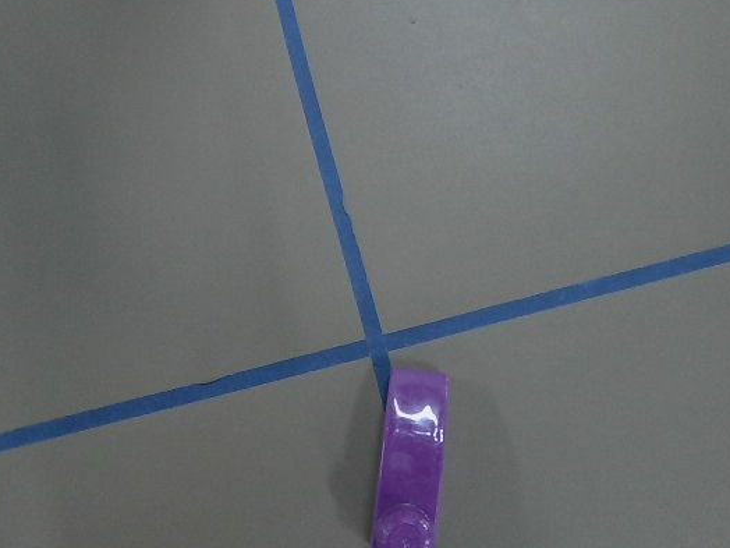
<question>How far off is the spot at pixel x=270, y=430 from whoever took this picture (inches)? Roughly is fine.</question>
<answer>I'd estimate 14 in.</answer>
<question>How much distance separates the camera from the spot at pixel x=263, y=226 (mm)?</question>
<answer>379 mm or so.</answer>
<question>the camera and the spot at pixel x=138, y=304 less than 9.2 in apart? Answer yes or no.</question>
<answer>No</answer>
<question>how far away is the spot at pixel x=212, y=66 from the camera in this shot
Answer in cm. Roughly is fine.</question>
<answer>Depth: 40 cm.</answer>
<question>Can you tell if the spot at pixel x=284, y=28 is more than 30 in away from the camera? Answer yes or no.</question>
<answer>No</answer>
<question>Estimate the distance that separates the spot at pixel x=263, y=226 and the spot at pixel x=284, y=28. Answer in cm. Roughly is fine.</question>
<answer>Around 13 cm, point to point.</answer>
